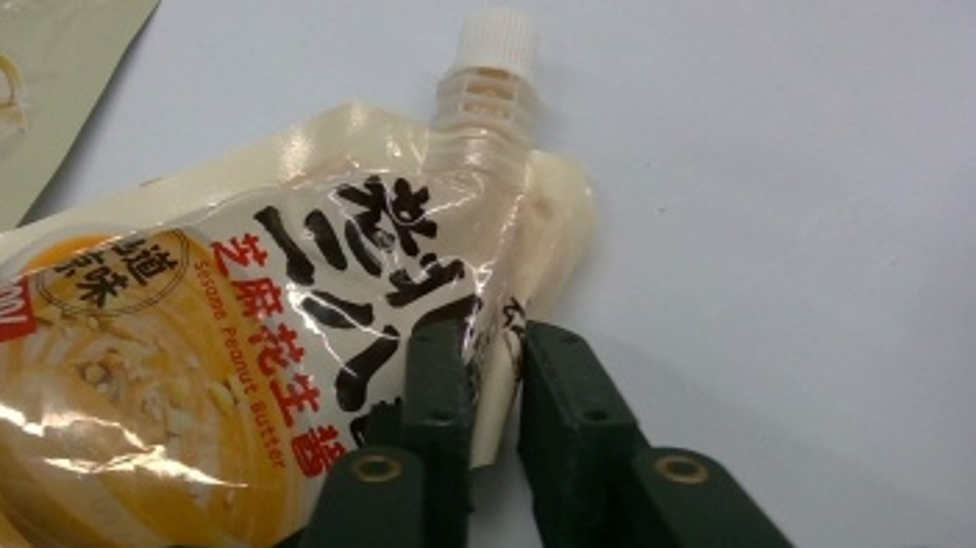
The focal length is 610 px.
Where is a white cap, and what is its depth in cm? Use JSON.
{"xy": [499, 40], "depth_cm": 12.3}
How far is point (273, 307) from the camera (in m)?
0.089
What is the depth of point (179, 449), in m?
0.079
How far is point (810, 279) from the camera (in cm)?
12.5
